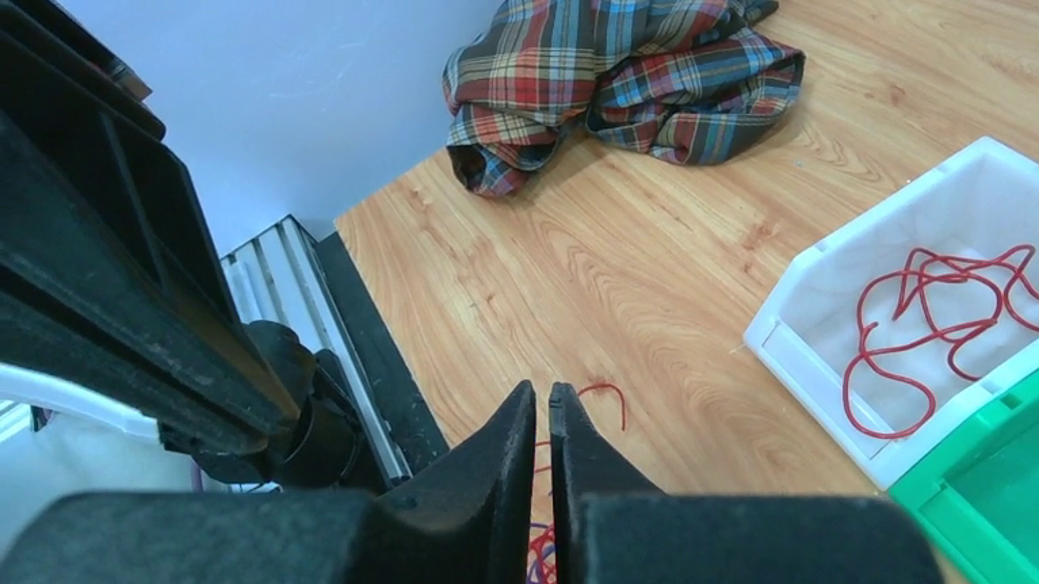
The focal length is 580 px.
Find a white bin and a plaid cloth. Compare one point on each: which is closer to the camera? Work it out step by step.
White bin: at (986, 203), depth: about 35.6 cm
Plaid cloth: at (656, 71), depth: about 49.2 cm
Comparison: 35.6 < 49.2
Answer: white bin
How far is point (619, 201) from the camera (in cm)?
50.6
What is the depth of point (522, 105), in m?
0.479
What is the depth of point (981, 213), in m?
0.364
